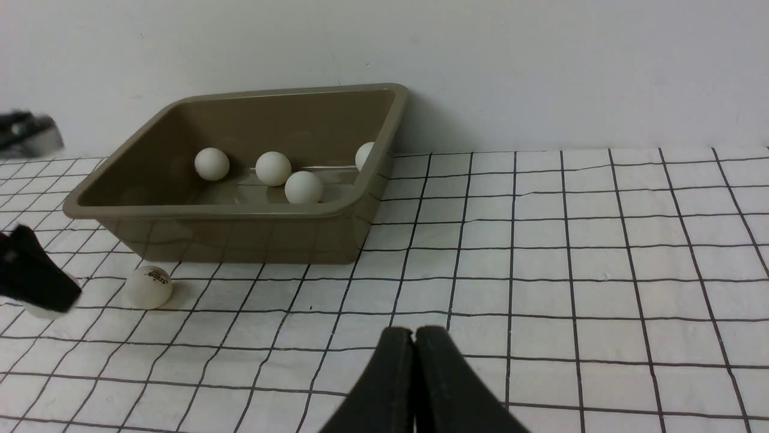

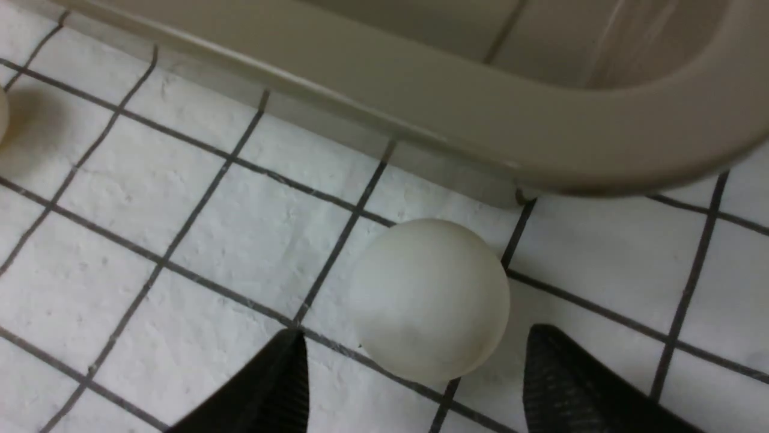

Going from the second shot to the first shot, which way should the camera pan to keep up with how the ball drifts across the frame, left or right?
Left.
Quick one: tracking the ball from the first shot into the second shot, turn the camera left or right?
Right.
